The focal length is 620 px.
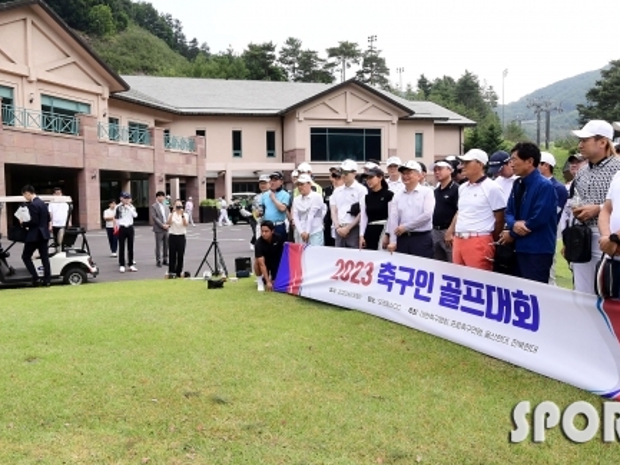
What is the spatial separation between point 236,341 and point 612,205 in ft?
12.4

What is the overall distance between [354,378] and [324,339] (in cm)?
119

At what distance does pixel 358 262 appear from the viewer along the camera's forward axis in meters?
8.07

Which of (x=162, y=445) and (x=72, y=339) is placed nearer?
(x=162, y=445)

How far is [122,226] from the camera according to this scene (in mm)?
15178

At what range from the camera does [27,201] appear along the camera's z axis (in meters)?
12.0

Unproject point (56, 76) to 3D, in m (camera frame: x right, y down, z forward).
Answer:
(-12.05, -7.42, 29.14)

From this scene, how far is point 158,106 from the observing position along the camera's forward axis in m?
37.4

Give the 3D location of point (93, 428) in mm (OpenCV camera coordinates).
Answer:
(-1499, 1360, 4254)

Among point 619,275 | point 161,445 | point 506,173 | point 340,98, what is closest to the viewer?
point 161,445

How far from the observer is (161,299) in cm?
914

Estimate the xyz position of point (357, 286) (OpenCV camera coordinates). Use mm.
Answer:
(612, 705, 7987)

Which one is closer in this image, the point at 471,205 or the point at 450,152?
the point at 471,205

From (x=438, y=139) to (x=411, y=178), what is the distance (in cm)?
4282

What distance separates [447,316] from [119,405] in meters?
3.37

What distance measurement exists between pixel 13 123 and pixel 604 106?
63.2 metres

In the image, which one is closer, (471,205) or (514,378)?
(514,378)

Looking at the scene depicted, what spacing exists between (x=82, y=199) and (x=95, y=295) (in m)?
18.6

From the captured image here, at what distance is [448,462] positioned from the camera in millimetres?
3757

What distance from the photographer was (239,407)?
15.2 ft

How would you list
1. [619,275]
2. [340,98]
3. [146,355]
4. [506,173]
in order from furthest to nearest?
[340,98]
[506,173]
[146,355]
[619,275]

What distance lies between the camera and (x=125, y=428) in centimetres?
425

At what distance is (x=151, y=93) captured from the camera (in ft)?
138
